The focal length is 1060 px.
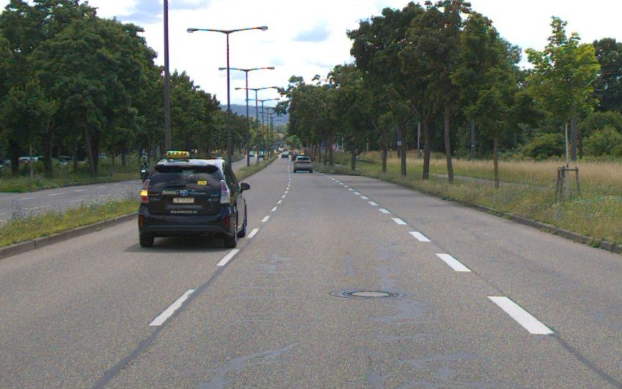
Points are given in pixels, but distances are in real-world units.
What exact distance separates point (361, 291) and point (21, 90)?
60670mm

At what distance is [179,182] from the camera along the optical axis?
58.9ft

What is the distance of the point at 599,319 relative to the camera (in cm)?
1097

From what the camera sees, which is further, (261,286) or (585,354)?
(261,286)

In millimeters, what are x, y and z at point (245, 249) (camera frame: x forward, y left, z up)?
(18862, 1154, -931)

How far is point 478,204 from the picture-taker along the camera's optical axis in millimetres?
37465

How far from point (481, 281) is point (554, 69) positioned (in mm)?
17927

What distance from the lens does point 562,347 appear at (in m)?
9.24

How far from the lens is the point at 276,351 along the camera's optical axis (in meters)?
8.82

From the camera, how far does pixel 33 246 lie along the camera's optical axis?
1860 cm

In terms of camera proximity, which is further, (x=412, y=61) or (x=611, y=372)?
(x=412, y=61)

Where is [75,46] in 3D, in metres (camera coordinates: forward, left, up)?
(77.81, 17.15, 10.27)

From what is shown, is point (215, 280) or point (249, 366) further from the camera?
point (215, 280)

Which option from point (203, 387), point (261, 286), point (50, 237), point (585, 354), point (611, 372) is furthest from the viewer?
point (50, 237)

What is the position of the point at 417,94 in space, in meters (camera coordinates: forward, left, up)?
(63.75, -6.47, 5.78)

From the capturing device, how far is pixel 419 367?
819 centimetres

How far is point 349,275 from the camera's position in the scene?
14930 millimetres

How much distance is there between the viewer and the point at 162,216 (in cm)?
1816

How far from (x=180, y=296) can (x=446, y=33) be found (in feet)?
141

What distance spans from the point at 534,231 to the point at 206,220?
9522mm

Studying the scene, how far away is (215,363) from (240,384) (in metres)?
0.99

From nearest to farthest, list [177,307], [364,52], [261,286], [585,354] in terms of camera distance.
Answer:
[585,354]
[177,307]
[261,286]
[364,52]

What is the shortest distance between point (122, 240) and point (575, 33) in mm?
15894
